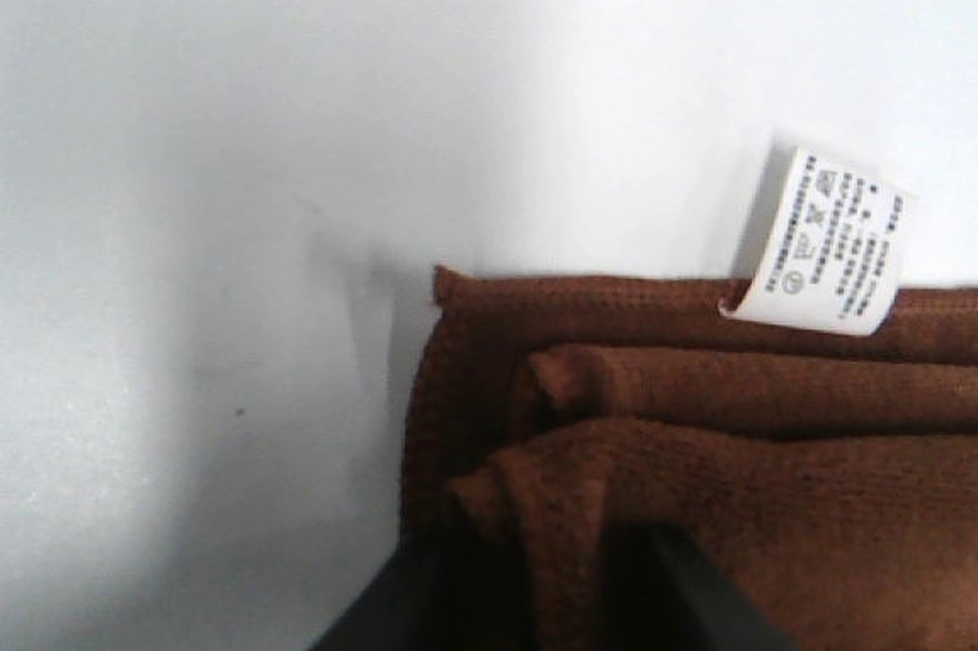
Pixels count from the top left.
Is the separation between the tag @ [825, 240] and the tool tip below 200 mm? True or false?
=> true
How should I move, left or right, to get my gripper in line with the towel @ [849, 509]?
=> right
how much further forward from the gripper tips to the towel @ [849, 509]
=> approx. 0.8 cm
